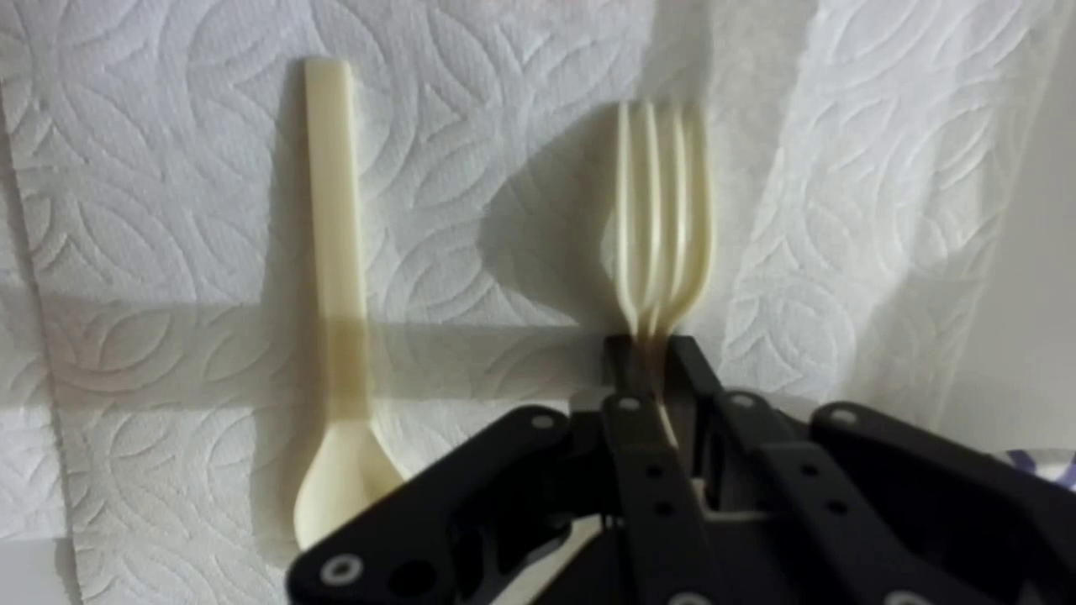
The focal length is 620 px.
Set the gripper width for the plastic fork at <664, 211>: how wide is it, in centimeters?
approximately 2.5 centimeters
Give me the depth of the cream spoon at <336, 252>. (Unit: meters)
approximately 0.152 meters
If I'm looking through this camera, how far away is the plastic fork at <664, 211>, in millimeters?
approximately 154 millimeters
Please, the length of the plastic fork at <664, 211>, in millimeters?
approximately 77 millimeters
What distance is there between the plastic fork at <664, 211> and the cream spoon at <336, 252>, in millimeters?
approximately 82 millimeters
